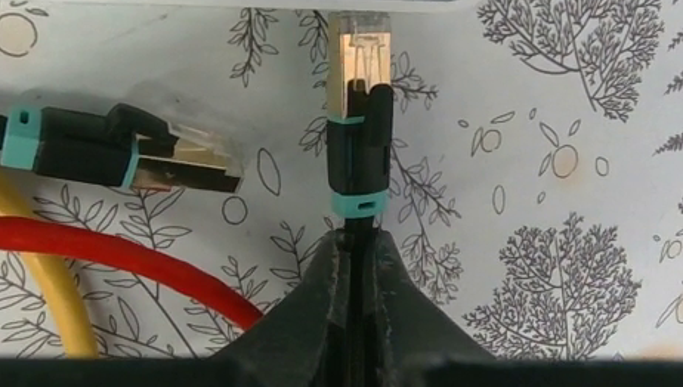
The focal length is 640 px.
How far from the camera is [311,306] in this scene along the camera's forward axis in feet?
0.323

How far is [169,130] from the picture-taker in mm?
126

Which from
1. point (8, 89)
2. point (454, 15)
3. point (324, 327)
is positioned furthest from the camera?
point (454, 15)

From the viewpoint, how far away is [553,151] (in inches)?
6.73

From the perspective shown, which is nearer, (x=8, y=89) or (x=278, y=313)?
(x=278, y=313)

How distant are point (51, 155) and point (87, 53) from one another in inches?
0.89

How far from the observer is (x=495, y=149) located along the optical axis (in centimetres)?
16.4

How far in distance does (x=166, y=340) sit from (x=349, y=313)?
0.062 m

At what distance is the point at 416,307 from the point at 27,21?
8.7 centimetres

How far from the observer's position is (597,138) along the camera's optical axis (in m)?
0.176

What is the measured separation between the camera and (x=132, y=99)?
0.129 meters

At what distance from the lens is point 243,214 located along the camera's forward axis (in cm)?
14.4

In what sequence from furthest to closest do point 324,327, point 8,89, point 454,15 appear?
point 454,15
point 8,89
point 324,327

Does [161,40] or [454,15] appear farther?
[454,15]

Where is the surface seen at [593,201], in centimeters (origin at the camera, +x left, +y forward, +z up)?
(-7.2, 18.1, -0.2)

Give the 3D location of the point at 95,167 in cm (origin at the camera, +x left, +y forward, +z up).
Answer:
(4.4, 11.7, 0.5)

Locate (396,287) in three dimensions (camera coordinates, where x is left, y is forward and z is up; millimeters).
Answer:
(-9, 107, -15)

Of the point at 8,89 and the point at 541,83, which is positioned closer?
the point at 8,89

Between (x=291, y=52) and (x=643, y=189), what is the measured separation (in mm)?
116

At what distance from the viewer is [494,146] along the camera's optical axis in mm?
164

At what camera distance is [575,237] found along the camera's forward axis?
0.598 ft
